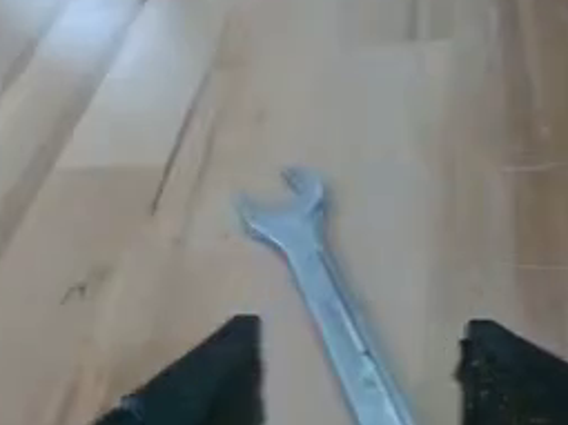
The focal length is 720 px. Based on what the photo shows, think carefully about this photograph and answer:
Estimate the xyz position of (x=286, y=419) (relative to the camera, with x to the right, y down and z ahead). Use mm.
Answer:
(1, 47, 163)

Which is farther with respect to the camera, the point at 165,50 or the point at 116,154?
the point at 165,50

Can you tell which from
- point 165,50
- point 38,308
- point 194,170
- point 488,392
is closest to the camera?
point 488,392

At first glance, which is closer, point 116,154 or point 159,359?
point 159,359

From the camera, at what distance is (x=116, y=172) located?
243mm

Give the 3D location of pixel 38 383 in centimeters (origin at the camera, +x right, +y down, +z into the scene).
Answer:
(-6.4, 4.5, 18.8)

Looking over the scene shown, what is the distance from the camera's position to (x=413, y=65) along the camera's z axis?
244 millimetres

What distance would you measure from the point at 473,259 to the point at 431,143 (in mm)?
47

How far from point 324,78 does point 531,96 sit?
70 millimetres

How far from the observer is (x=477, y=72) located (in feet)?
0.768

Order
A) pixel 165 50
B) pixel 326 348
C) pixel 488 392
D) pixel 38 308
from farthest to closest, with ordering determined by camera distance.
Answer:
pixel 165 50 > pixel 38 308 > pixel 326 348 > pixel 488 392

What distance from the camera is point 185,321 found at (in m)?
0.191

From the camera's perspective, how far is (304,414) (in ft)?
0.535

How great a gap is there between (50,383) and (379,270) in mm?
91

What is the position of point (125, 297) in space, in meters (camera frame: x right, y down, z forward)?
(-0.044, 0.024, 0.202)

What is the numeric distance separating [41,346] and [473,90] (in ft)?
0.494

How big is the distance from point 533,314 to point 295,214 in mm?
73

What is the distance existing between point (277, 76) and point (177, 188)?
5.9cm

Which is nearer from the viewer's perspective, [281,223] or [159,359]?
[159,359]

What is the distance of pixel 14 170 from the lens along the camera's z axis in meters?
0.258

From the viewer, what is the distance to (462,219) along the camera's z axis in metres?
0.192

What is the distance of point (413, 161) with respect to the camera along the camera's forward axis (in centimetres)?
21.3

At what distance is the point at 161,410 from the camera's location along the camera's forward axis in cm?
7.4
